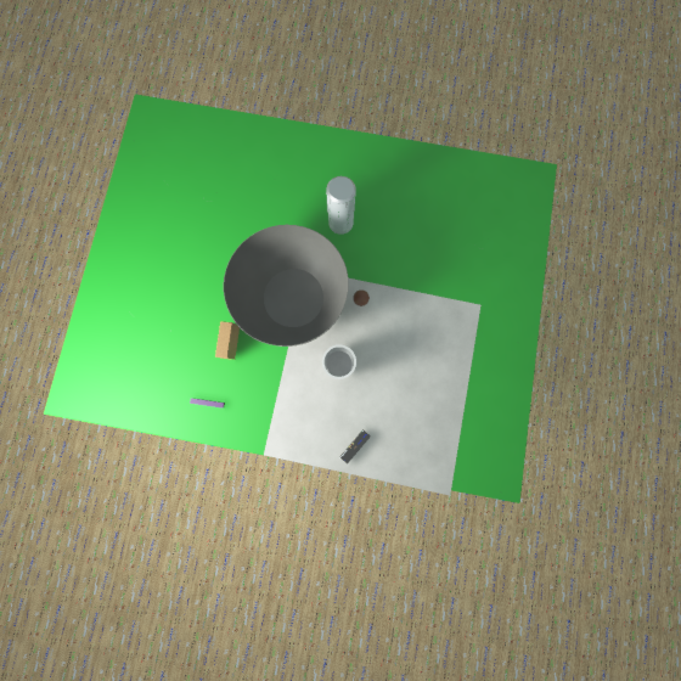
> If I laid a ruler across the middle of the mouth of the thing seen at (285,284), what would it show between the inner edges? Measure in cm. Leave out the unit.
22.7
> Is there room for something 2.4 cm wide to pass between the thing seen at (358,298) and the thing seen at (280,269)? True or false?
True
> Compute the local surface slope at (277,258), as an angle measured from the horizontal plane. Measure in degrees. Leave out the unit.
52
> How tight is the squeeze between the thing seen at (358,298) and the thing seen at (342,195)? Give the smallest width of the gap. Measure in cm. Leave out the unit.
13.3
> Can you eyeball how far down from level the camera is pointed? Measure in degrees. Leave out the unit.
83
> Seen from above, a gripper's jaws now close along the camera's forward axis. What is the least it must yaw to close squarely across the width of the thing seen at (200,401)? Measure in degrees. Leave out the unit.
8
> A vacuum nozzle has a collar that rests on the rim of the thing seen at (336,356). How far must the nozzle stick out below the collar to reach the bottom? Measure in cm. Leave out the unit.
7.1
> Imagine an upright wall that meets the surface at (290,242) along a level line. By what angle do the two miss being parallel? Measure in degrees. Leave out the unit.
26
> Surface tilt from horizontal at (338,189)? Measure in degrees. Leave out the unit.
0
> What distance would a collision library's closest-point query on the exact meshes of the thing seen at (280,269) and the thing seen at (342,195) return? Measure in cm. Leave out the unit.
5.4
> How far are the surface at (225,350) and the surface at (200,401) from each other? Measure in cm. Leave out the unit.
12.5
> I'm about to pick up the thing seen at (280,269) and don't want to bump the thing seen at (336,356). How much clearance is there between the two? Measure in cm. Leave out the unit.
2.8
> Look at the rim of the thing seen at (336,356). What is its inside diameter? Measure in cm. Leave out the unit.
5.6
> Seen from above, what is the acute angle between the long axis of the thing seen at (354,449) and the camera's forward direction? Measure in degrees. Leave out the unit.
41
